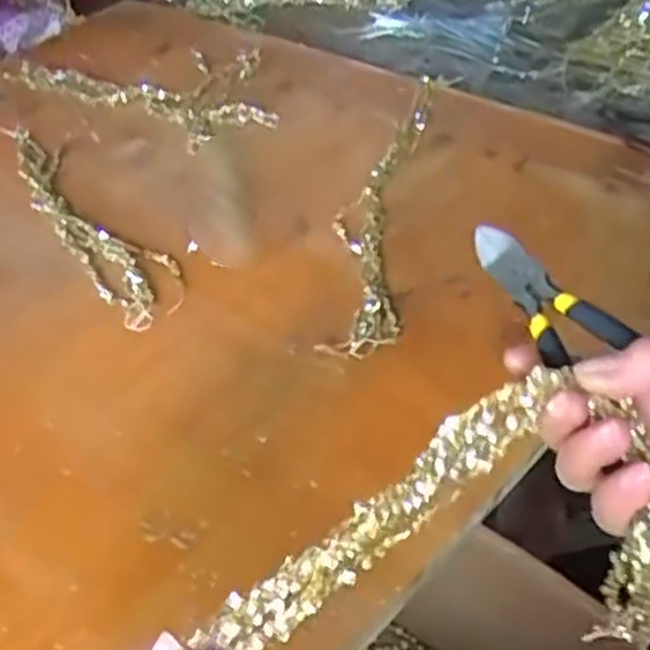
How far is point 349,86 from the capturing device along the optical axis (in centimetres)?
85.1

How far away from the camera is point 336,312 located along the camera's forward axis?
0.596m

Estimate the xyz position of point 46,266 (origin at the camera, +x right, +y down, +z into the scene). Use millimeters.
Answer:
(-230, -49, 704)

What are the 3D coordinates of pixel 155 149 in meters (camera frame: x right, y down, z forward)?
(-0.162, -0.168, 0.807)

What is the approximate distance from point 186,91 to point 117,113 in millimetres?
80

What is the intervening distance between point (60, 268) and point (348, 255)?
0.787ft

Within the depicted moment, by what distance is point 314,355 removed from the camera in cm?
57.1

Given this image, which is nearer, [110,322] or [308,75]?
[110,322]

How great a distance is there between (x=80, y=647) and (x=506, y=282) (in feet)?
0.949

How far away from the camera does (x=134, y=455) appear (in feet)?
1.747

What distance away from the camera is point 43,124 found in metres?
0.890

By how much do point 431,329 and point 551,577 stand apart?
1.101ft

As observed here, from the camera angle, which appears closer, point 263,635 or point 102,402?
point 263,635

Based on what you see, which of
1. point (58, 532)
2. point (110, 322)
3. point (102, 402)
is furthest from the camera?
point (110, 322)

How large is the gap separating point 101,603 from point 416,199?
0.396 meters

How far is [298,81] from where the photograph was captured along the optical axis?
862 mm

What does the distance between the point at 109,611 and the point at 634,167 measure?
51.7 centimetres

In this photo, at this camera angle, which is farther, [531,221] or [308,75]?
[308,75]

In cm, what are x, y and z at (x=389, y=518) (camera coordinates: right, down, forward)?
(2.4, 7.2, 30.9)

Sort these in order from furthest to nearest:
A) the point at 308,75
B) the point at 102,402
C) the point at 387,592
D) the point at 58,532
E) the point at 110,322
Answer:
the point at 308,75, the point at 110,322, the point at 102,402, the point at 58,532, the point at 387,592

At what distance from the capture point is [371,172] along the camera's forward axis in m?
0.719

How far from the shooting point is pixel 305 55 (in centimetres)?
90.8

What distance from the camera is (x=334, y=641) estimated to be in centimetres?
42.2
